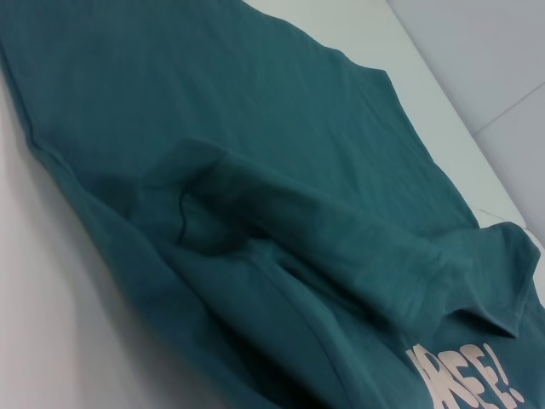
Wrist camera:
The spot at (111, 260) is how far from the camera?
A: 11.5 centimetres
B: 22.2 centimetres
B
The spot at (483, 151) is how far from the camera?
A: 42.9 centimetres
B: 177.9 centimetres
C: 87.4 centimetres
D: 21.1 centimetres
C
The spot at (543, 325) is how far from the camera?
A: 54.9 centimetres
B: 27.6 centimetres
A
